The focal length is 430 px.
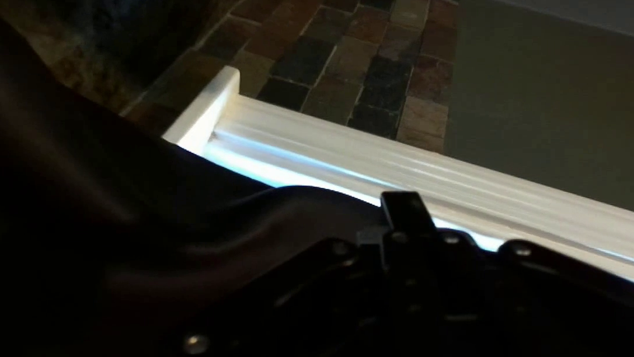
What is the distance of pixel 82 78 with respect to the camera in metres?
0.35

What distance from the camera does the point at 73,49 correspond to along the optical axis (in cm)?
32.6

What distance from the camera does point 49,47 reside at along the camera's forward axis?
0.30 metres

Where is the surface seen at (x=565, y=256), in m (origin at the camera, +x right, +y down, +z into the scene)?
(0.068, 0.021, 0.116)

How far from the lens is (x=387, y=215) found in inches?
5.84

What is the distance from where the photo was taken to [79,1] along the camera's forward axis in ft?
1.03

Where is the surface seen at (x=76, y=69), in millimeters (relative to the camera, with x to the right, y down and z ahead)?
(-188, -85, 336)

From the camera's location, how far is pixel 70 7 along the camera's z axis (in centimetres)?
31.0

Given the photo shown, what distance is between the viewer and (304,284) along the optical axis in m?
0.10

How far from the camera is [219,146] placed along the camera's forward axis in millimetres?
377

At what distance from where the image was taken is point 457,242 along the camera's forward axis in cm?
12.5
